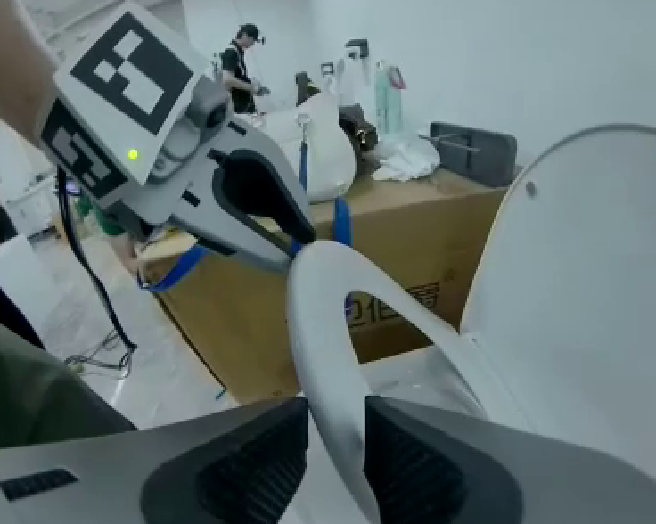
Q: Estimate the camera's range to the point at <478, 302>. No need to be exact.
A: 44 cm
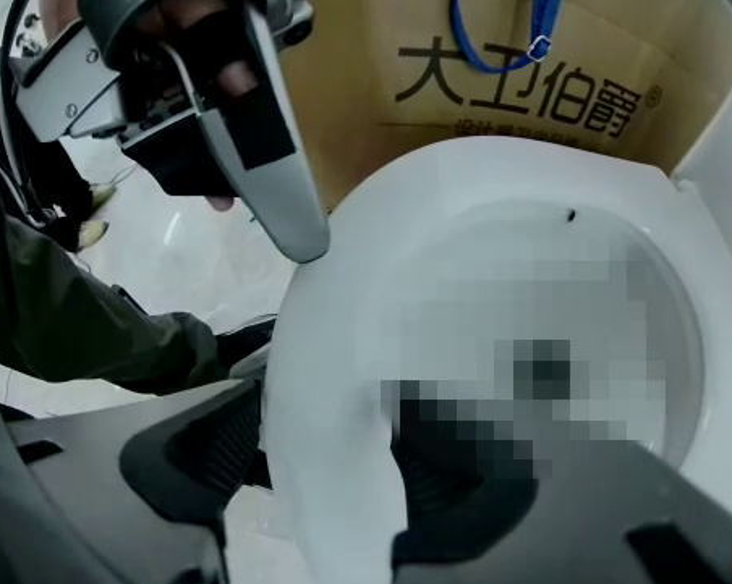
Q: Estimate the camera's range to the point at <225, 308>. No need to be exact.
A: 60 cm
